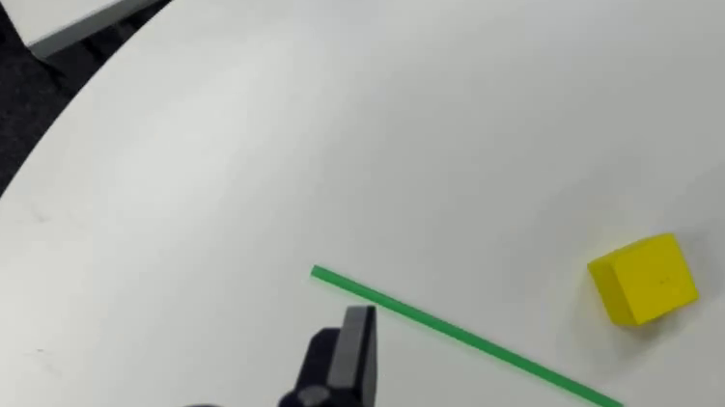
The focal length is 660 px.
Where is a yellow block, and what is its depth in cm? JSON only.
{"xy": [640, 275], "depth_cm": 44.9}
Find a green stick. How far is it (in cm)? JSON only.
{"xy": [331, 277], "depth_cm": 48.3}
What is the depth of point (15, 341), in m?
0.471
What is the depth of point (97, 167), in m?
0.481
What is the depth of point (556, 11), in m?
0.507
